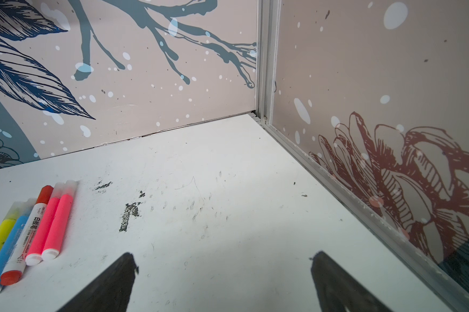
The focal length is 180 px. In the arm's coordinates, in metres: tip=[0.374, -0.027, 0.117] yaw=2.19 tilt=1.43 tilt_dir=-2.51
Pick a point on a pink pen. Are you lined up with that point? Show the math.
Pink pen: at (33, 258)
Going straight down, the gripper lands: below the image
Offset right in the image ≈ -0.223 m
Offset up in the image ≈ 0.059 m
Image right, in the arm's axes = (cos(yaw), sin(yaw)) = (cos(2.19), sin(2.19)) = (-0.580, 0.814)
Image up, in the arm's axes = (-sin(yaw), cos(yaw)) = (-0.814, -0.580)
Move = offset right * image right + offset up * image up = -0.223 * (-0.580, 0.814) + 0.059 * (-0.814, -0.580) = (0.081, -0.216) m
Target = tip + move = (0.374, -0.027) + (0.081, -0.216) = (0.455, -0.243) m
Length of the move = sqrt(0.081^2 + (-0.216)^2) = 0.231 m
Lined up (within 0.02 m)? 0.231 >= 0.02, so no
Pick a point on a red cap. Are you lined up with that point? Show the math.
Red cap: at (9, 277)
Going straight down, the gripper lands: below the image
Offset right in the image ≈ -0.233 m
Offset up in the image ≈ 0.041 m
Image right, in the arm's axes = (cos(yaw), sin(yaw)) = (cos(2.19), sin(2.19)) = (-0.580, 0.814)
Image up, in the arm's axes = (-sin(yaw), cos(yaw)) = (-0.814, -0.580)
Move = offset right * image right + offset up * image up = -0.233 * (-0.580, 0.814) + 0.041 * (-0.814, -0.580) = (0.102, -0.213) m
Target = tip + move = (0.374, -0.027) + (0.102, -0.213) = (0.476, -0.240) m
Length of the move = sqrt(0.102^2 + (-0.213)^2) = 0.236 m
Lined up (within 0.02 m)? 0.236 >= 0.02, so no
